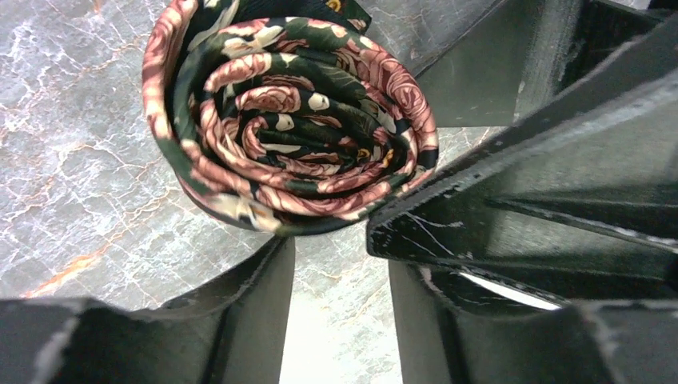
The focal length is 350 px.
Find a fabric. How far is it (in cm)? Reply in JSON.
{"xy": [293, 123], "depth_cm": 11.6}
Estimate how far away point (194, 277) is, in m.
0.17
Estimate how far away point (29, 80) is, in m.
0.14
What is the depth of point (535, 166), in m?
0.07
